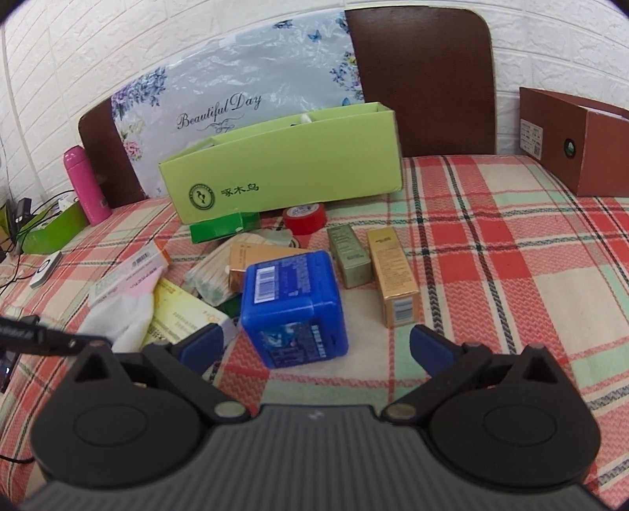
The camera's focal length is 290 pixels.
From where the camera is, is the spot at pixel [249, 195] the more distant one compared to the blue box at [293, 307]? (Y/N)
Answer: Y
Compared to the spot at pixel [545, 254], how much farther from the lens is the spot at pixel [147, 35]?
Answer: About 16.0 cm.
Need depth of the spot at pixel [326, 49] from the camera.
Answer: It's about 35.0 cm away.
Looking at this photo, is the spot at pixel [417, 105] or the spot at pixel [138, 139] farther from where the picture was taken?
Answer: Looks like the spot at pixel [138, 139].
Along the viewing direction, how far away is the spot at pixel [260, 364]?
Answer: Its depth is about 18.9 cm.
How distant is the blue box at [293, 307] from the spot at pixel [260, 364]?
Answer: I get 6.3 cm.
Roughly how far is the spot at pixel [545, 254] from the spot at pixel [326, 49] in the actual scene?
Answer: The distance is about 38.4 cm.
